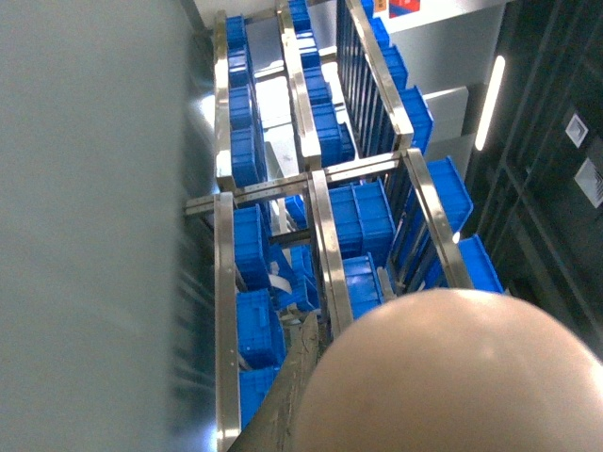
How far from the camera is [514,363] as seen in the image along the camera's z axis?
69 mm

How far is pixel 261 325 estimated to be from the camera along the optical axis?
1903mm

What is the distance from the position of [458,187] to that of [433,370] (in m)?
2.059

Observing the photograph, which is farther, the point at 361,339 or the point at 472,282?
the point at 472,282

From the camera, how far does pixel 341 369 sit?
0.081 metres

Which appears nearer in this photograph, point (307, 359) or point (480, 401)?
point (480, 401)

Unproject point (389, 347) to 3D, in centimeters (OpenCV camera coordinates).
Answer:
(1.7, 2.3, 7.9)

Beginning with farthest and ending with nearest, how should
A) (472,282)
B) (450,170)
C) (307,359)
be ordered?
(450,170) → (472,282) → (307,359)

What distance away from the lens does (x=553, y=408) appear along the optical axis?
0.209 ft

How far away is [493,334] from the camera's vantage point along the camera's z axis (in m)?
0.074

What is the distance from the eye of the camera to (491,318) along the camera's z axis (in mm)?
77

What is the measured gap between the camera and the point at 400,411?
0.069 meters

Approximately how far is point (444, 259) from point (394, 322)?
1.785m

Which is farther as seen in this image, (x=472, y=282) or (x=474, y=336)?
(x=472, y=282)

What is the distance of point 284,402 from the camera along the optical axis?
0.083m

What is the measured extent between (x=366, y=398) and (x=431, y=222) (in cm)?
189.6

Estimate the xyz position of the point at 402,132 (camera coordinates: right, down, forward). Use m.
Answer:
(0.545, -0.615, 2.215)

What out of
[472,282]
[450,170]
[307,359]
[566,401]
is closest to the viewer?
[566,401]

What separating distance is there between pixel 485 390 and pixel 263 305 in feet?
6.382

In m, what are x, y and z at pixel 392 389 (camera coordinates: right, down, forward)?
(0.016, 0.029, 0.072)

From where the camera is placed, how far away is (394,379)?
7.3 cm
